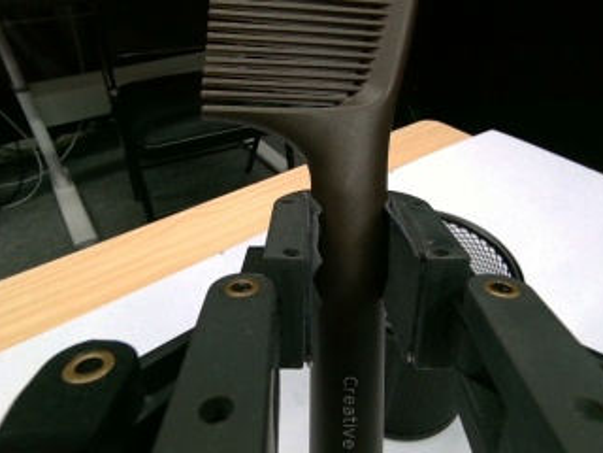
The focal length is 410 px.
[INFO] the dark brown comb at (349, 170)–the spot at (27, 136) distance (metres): 1.832
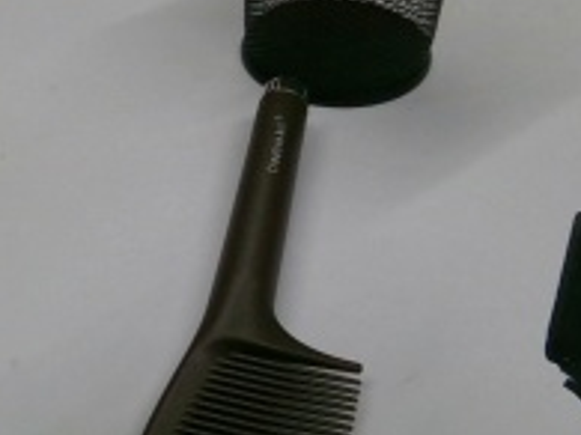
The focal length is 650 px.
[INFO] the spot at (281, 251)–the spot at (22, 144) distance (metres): 0.118
